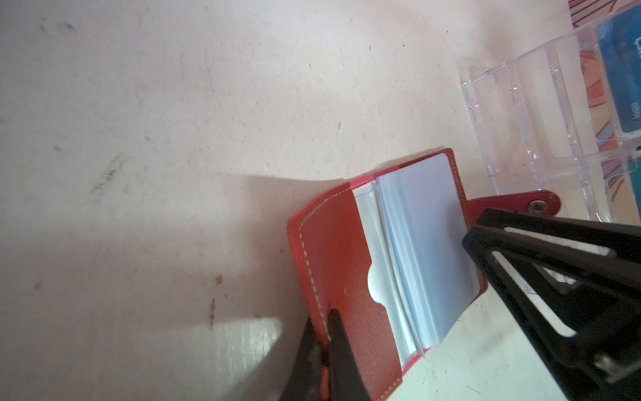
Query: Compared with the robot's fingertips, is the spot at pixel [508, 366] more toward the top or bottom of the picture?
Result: bottom
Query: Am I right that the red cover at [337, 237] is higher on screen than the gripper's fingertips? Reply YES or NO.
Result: YES
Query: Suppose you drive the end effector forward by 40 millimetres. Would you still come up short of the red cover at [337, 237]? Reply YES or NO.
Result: NO
